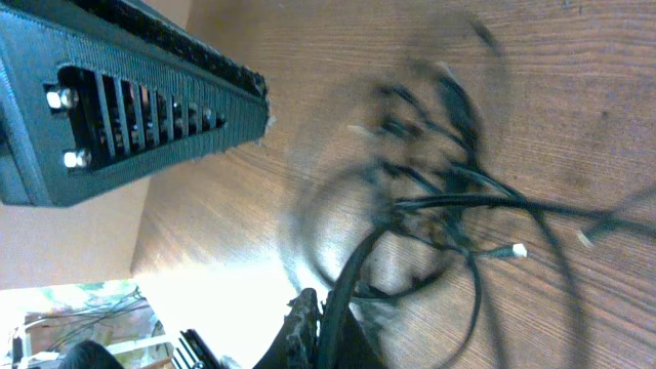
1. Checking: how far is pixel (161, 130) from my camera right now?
About 114 mm.
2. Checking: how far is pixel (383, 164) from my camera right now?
About 358 mm.
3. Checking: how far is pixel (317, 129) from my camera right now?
About 435 mm.
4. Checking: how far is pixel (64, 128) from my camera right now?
About 95 mm.
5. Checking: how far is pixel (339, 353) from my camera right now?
About 60 mm.
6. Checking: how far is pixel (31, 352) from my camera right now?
About 1779 mm.
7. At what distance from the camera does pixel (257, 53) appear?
About 556 mm.
